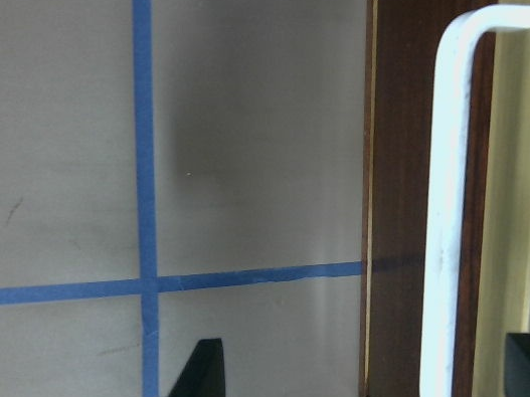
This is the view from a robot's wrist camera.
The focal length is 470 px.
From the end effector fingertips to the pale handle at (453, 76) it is 0.10 m.
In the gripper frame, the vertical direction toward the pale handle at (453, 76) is up.
